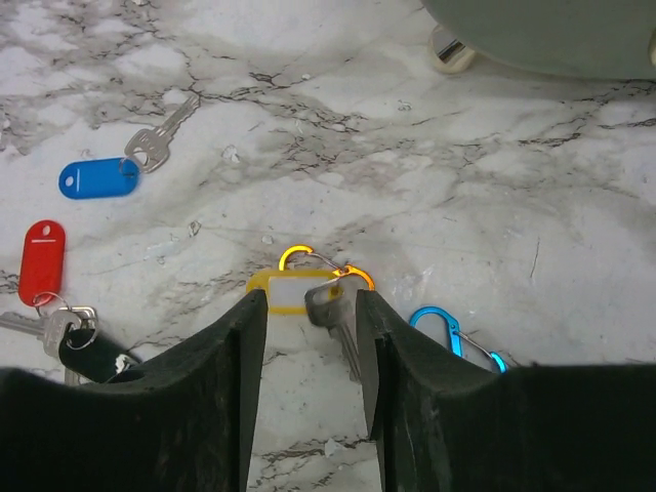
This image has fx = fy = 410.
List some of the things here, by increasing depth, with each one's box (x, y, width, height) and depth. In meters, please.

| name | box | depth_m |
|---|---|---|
| green plastic container | [422, 0, 234, 80] | 0.164 |
| blue carabiner | [409, 306, 98, 67] | 0.195 |
| silver key | [304, 279, 57, 102] | 0.198 |
| orange carabiner | [279, 244, 96, 46] | 0.205 |
| yellow key tag | [247, 270, 88, 45] | 0.205 |
| black key fob | [58, 328, 81, 55] | 0.209 |
| silver key | [65, 306, 33, 80] | 0.217 |
| red key tag | [18, 220, 48, 86] | 0.221 |
| blue key tag | [58, 157, 81, 42] | 0.225 |
| silver key | [125, 94, 75, 79] | 0.228 |

